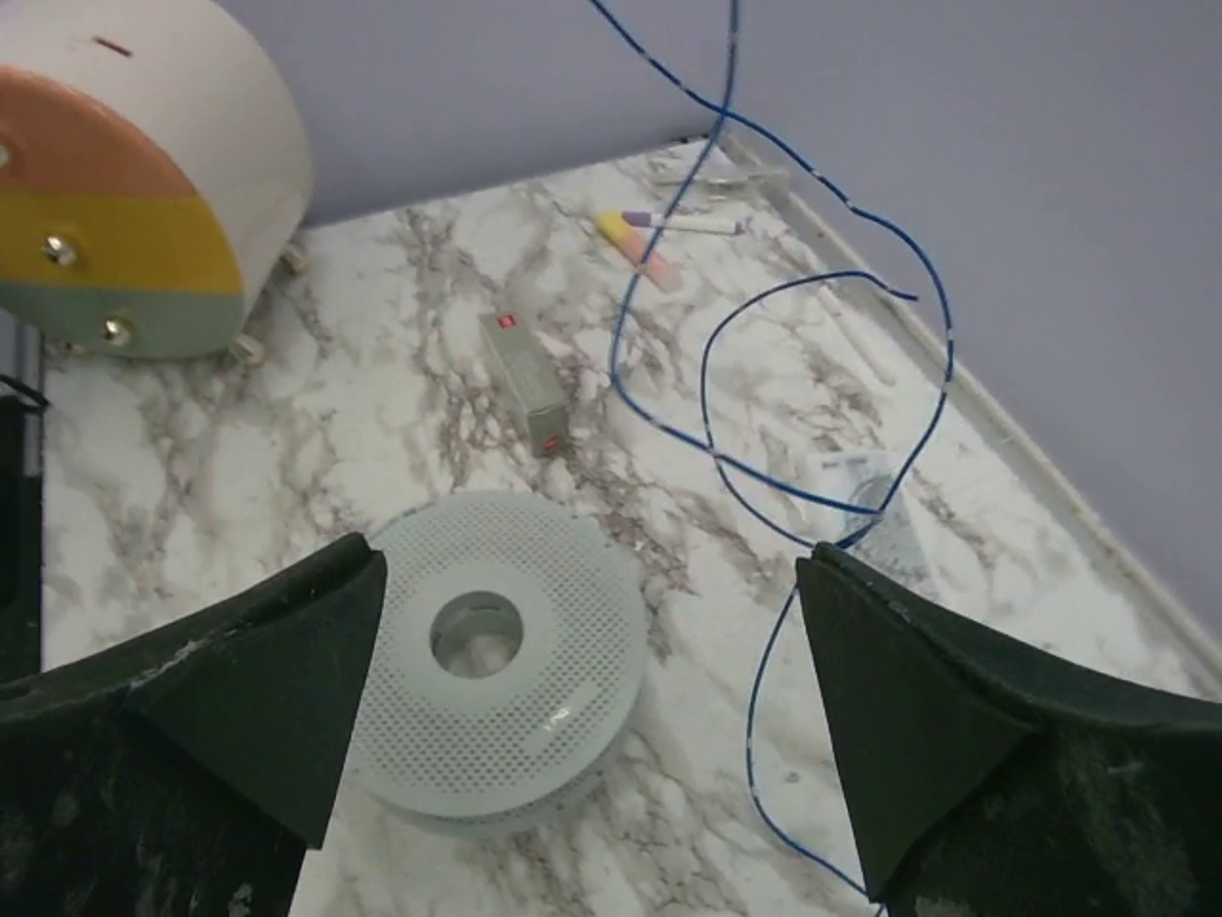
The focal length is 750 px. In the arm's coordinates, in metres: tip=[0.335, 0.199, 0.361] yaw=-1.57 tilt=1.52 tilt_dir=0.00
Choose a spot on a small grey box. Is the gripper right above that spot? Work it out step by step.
Small grey box: pixel (524, 371)
Where the gripper would land: (580, 869)
Gap right in the image ≈ -0.052 m
Gap up in the image ≈ 0.331 m
Image right, in the arm's axes = (cos(yaw), sin(yaw)) = (cos(-1.57), sin(-1.57)) = (0.001, -1.000)
Image up, in the arm's axes = (-sin(yaw), cos(yaw)) = (1.000, 0.001)
Move = gap right × image right + gap up × image up = -0.052 × (0.001, -1.000) + 0.331 × (1.000, 0.001) = (0.331, 0.052) m
Target = tip + move = (0.335, 0.199) + (0.331, 0.052) = (0.666, 0.251) m
Length of the move = √(0.331² + 0.052²) = 0.335 m
Lined up (within 0.02 m)? 0.335 ≥ 0.02, so no
